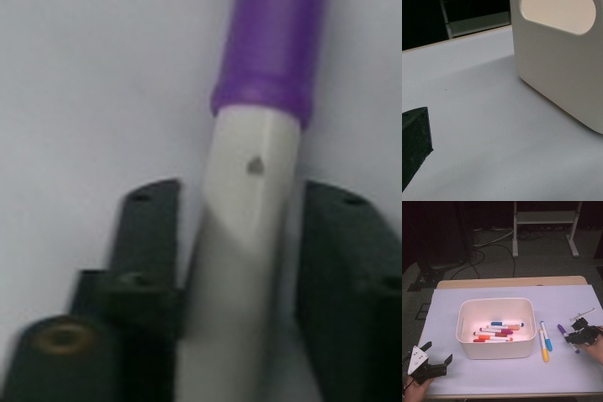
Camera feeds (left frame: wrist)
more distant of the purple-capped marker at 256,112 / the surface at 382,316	the purple-capped marker at 256,112
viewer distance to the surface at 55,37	12.3 centimeters
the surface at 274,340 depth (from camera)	9.5 centimeters
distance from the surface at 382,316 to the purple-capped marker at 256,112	4.2 centimeters
